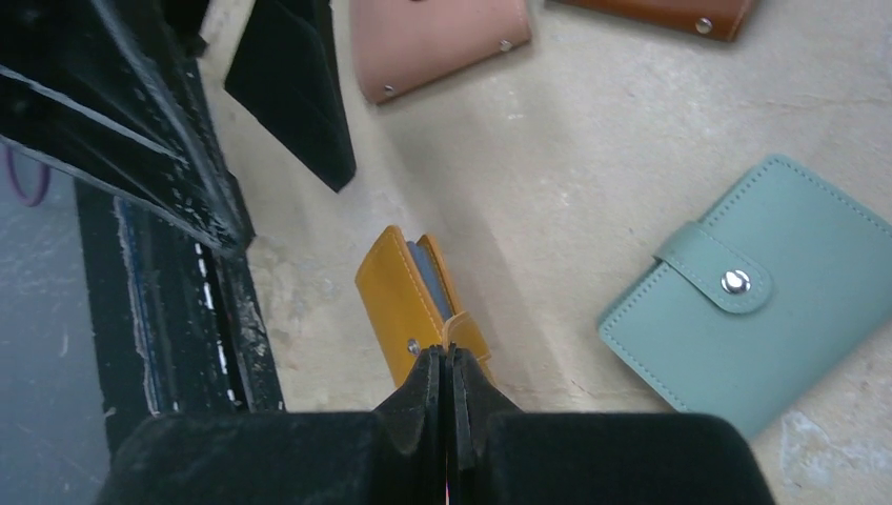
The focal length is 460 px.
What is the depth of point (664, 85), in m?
0.231
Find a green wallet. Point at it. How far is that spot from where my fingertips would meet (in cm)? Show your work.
Where the fingertips would meet: at (446, 370), depth ≈ 14.6 cm
Green wallet: at (784, 274), depth ≈ 17.7 cm
Ahead = object depth − fingertip depth = 17.7 − 14.6 = 3.1 cm
Right of the fingertips ≈ 13.1 cm
Down from the fingertips ≈ -3.0 cm
Distance = √(ahead² + right² + down²) = √(3.1² + 13.1² + (-3.0)²) = 13.8 cm
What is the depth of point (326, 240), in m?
0.289
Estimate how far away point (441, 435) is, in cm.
8.6
